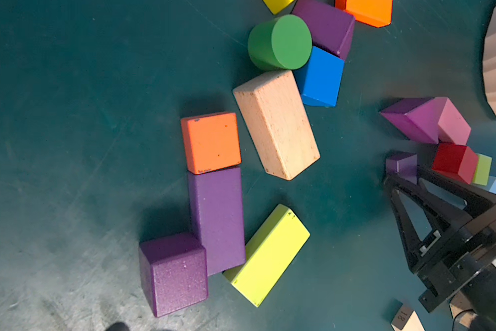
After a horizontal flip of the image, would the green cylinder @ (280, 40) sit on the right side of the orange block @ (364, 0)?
yes

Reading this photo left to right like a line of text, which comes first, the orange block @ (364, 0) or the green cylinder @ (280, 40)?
the green cylinder

